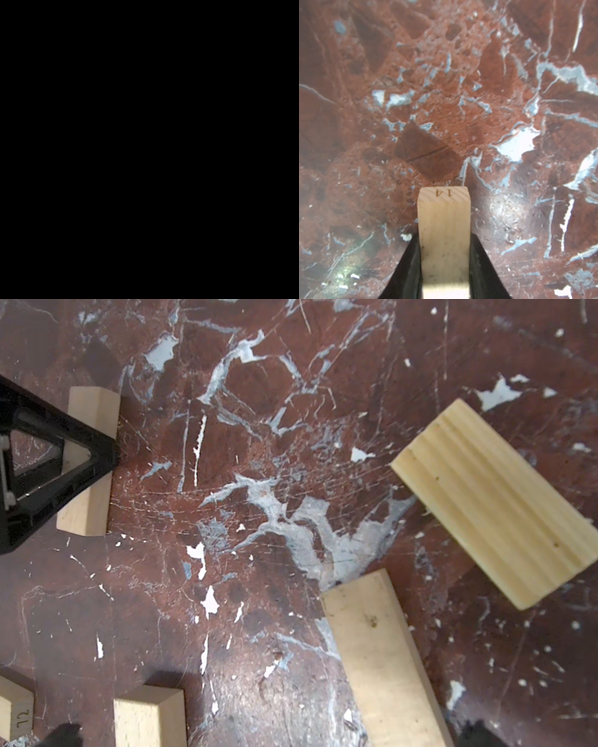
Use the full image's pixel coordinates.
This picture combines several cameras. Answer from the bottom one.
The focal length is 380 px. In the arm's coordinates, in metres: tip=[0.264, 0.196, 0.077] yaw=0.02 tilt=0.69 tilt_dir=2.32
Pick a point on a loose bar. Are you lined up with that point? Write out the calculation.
Loose bar: pixel (390, 692)
Spot straight below the gripper: (343, 662)
Gap right in the picture ≈ 0.021 m
Gap up in the picture ≈ -0.003 m
Picture right, in the arm's axes = (cos(yaw), sin(yaw)) = (cos(0.02), sin(0.02)) = (1.000, 0.020)
Picture up, in the arm's axes = (-sin(yaw), cos(yaw)) = (-0.020, 1.000)
Move = gap right × picture right + gap up × picture up = 0.021 × (1.000, 0.020) + (-0.003) × (-0.020, 1.000) = (0.021, -0.003) m
Goal = tip + move = (0.264, 0.196) + (0.021, -0.003) = (0.285, 0.193) m
Distance to move = √(0.021² + (-0.003)²) = 0.021 m
Lined up (within 0.02 m)? 0.021 ≥ 0.02, so no
